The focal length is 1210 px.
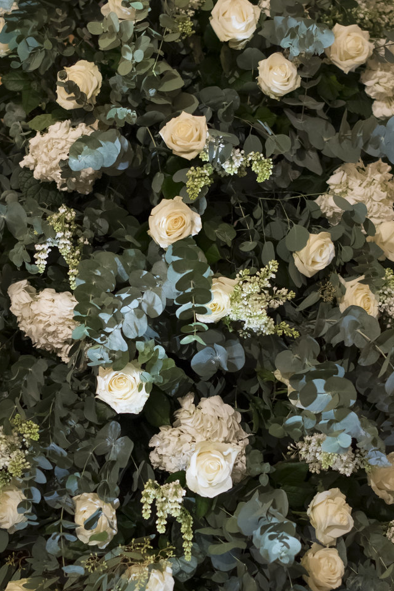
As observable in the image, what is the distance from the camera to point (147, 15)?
1.72m

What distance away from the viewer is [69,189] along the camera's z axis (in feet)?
5.55

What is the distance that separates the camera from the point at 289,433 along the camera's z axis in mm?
1620

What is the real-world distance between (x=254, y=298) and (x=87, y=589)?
1.44 ft

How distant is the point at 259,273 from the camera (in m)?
1.61

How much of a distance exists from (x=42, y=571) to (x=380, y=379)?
1.74 ft

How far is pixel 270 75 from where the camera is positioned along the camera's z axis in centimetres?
168

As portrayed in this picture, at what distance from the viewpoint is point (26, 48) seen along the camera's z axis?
5.70 feet

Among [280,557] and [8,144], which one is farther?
[8,144]

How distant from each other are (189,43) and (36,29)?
222mm

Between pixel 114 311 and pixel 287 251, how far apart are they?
27 cm

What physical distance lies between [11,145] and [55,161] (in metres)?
0.24

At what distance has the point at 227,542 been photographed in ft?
5.17

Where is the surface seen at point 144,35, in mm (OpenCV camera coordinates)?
(-73, -354, 1688)

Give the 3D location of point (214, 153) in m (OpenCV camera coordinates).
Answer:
(0.02, -0.19, 1.65)

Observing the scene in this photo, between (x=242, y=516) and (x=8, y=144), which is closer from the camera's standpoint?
(x=242, y=516)

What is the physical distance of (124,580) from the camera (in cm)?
153

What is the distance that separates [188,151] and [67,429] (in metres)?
0.41

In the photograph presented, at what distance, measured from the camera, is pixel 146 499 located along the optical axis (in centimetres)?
154

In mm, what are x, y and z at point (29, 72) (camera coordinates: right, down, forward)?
(-245, -323, 1791)
